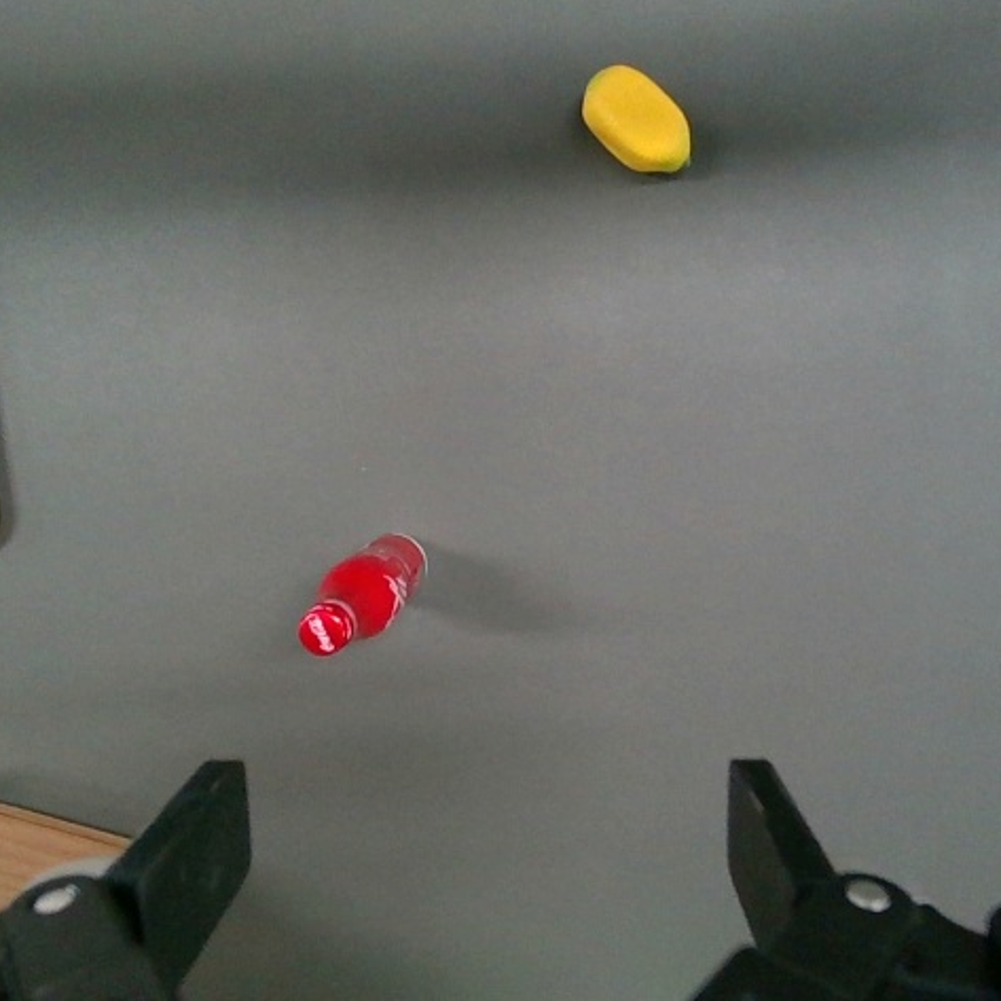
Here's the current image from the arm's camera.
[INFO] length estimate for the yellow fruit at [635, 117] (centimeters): 8.2
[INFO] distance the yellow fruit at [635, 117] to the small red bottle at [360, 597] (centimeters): 34.5
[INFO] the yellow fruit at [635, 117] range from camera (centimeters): 53.3
